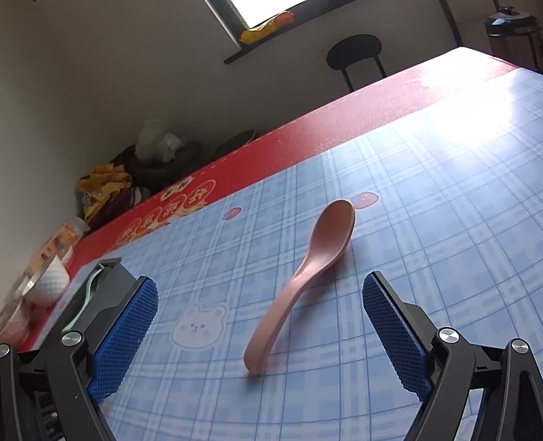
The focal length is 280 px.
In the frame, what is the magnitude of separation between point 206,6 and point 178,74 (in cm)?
35.5

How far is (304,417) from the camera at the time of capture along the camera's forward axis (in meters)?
0.129

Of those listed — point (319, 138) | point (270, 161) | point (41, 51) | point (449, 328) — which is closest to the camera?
point (449, 328)

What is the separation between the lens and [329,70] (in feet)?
3.540

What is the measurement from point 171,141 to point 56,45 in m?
1.021

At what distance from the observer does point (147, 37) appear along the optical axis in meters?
1.030

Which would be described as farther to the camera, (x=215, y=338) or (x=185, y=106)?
(x=185, y=106)

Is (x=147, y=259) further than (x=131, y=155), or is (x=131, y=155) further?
(x=131, y=155)

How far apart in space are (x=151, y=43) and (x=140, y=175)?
0.645 m

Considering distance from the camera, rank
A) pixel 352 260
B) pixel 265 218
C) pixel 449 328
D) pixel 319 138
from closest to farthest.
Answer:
1. pixel 449 328
2. pixel 352 260
3. pixel 265 218
4. pixel 319 138

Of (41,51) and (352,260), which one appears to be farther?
(41,51)

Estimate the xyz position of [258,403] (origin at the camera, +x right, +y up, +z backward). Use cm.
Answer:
(-0.6, -11.4, -15.0)

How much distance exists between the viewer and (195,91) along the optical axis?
1.185m

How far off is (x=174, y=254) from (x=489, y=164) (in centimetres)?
37.8

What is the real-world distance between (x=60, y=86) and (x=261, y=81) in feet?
3.495

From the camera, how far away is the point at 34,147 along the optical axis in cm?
87.2

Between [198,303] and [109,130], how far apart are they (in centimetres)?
146.0

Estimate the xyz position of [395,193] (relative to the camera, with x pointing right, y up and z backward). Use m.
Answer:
(0.108, 0.023, -0.231)

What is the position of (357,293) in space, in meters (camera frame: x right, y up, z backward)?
(0.058, -0.049, -0.180)

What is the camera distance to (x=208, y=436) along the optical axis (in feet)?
0.466

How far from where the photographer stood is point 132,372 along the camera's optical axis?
0.223 meters

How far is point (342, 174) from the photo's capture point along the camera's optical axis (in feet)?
0.987

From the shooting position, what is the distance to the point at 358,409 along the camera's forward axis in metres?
0.119
